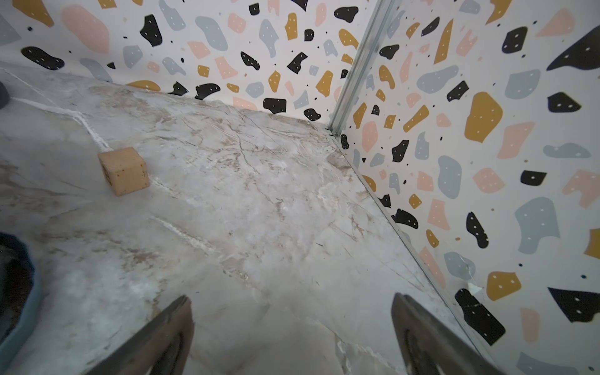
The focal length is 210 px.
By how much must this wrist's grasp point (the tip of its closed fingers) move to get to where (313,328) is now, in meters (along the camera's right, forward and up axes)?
(0.014, 0.078, -0.059)

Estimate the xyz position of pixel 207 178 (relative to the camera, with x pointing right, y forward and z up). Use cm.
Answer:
(-10.9, 25.9, 0.9)

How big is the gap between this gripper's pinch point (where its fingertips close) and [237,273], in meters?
0.107

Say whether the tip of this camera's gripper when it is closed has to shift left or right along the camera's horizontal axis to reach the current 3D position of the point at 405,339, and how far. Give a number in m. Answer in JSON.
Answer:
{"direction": "right", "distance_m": 0.046}

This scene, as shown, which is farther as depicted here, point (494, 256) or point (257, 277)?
point (494, 256)

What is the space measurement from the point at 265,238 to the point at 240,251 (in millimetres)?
30

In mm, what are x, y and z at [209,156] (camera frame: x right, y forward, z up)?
(-119, 293, 39)

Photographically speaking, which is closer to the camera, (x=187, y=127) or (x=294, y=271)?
(x=294, y=271)

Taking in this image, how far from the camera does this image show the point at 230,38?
0.396m

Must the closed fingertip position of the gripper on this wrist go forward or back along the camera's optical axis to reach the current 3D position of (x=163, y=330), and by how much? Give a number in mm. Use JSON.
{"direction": "back", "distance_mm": 20}

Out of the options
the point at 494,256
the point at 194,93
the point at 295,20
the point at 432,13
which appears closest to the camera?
the point at 494,256

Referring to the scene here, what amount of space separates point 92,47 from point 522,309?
27.52 inches

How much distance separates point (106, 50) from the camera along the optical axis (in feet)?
1.183

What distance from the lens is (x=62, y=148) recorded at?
0.226 metres

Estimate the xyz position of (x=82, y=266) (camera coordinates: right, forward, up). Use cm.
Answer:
(-15.8, 15.6, -5.5)

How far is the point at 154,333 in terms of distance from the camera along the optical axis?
7.1 cm

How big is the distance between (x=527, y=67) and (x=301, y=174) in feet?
0.974

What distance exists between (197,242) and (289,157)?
20.2 centimetres

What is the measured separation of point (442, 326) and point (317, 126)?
17.71 inches

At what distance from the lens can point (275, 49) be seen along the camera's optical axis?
42.6 centimetres

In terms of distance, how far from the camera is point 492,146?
0.880ft

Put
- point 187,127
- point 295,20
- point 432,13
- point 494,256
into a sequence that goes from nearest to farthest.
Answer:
point 494,256 → point 187,127 → point 432,13 → point 295,20

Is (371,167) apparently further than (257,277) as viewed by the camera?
Yes

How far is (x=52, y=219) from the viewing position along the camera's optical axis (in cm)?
17.2

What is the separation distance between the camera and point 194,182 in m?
0.250

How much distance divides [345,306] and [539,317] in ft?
0.707

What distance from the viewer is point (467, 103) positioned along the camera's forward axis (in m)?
0.298
